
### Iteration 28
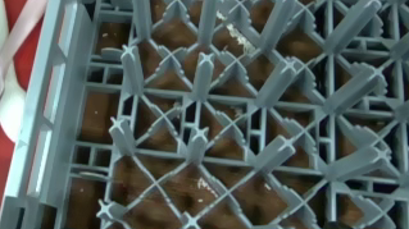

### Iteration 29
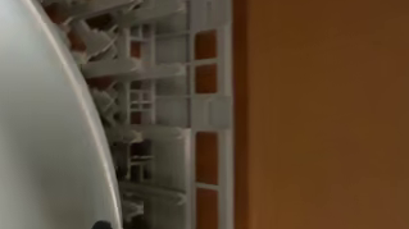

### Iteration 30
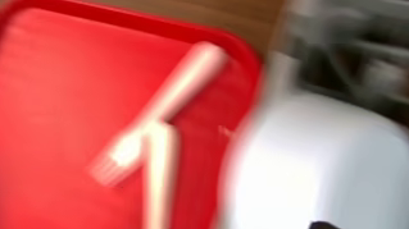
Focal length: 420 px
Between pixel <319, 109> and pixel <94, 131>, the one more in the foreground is pixel <319, 109>.
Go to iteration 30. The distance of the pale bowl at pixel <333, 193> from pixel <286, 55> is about 9.0 cm.
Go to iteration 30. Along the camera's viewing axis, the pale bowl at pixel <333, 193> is 21.6 cm out.
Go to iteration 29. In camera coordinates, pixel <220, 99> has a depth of 39.0 cm.
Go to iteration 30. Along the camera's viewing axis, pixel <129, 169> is 36.6 cm out.
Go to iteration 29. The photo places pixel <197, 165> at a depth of 40.4 cm.
